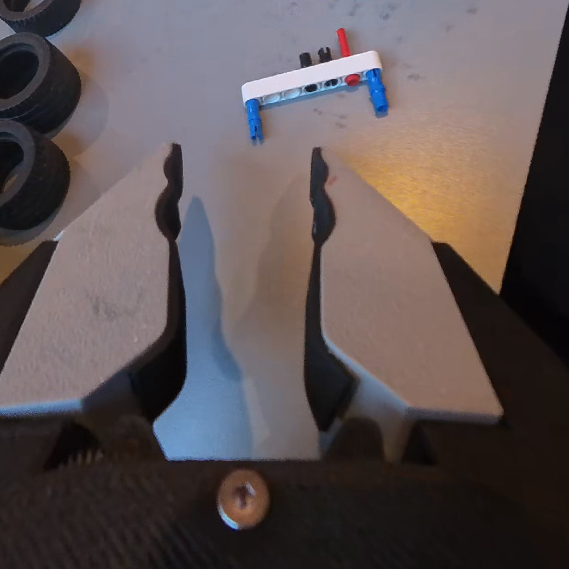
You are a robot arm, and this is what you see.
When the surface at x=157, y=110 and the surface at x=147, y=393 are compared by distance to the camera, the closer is the surface at x=147, y=393.
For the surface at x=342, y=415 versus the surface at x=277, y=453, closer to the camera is the surface at x=342, y=415.
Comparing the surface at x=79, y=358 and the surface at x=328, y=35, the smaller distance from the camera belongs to the surface at x=79, y=358.
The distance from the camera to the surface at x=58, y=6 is one hundred eighty-five millimetres.
